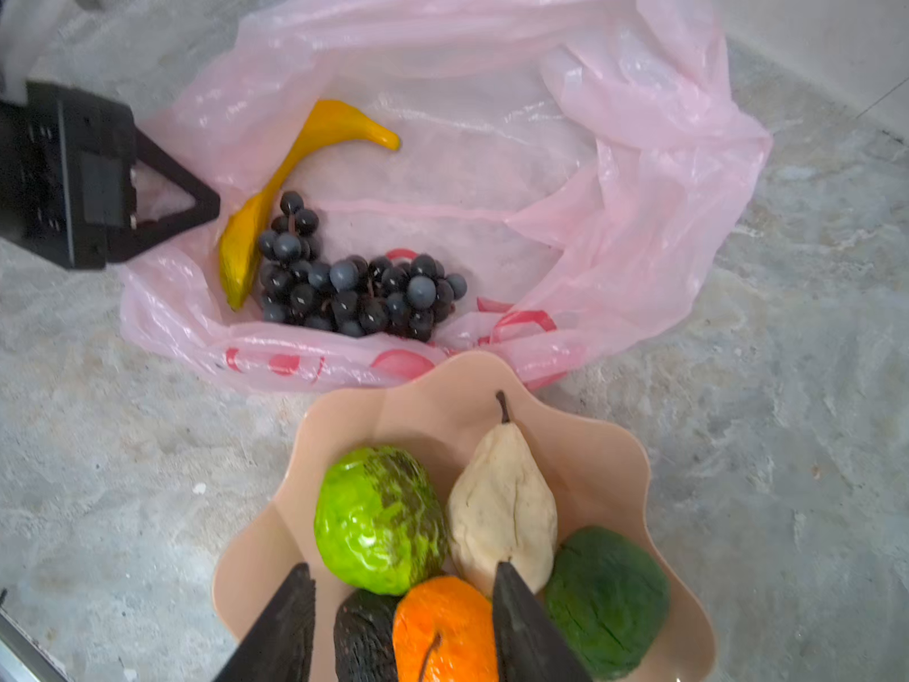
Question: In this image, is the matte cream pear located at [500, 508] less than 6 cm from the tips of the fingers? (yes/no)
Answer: no

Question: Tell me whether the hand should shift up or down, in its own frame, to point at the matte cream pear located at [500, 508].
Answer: down

